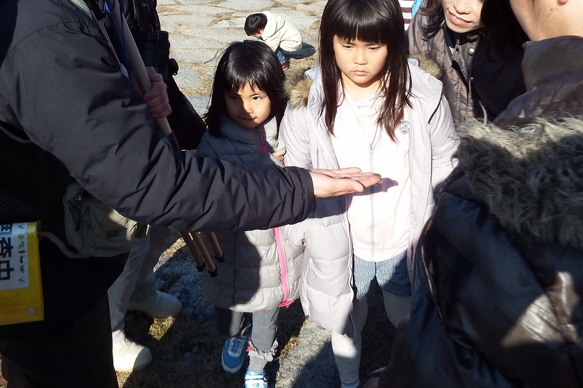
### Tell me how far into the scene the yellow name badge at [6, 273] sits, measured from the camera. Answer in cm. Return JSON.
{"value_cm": 98.5}

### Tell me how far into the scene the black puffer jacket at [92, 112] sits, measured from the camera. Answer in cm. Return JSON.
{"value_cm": 87.0}

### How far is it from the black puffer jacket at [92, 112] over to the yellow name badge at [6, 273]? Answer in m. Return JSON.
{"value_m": 0.283}

